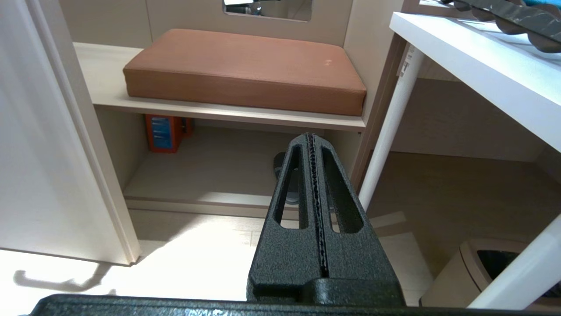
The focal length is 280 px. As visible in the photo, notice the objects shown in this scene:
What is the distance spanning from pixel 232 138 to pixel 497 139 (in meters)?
1.400

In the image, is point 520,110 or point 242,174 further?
point 242,174

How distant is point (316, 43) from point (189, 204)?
77.9 cm

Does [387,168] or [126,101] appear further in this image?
[387,168]

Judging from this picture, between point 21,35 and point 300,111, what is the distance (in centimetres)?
61.6

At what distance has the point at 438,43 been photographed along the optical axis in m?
0.417

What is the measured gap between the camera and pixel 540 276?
0.957ft

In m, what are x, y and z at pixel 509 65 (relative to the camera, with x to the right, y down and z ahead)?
(0.265, -0.112, 0.322)

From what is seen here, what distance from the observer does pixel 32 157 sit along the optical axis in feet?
2.051

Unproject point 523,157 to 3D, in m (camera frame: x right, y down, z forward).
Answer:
(1.371, -0.028, 1.572)

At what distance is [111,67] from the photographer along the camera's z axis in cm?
93.8

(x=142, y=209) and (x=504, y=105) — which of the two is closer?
(x=504, y=105)

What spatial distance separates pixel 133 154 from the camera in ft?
3.466

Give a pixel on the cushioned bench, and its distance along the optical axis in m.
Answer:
(245, 65), 0.834 m

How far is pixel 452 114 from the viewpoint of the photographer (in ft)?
4.590

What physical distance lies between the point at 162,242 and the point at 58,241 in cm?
29.0

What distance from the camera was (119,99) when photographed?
0.775 metres

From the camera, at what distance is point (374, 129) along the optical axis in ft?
2.640
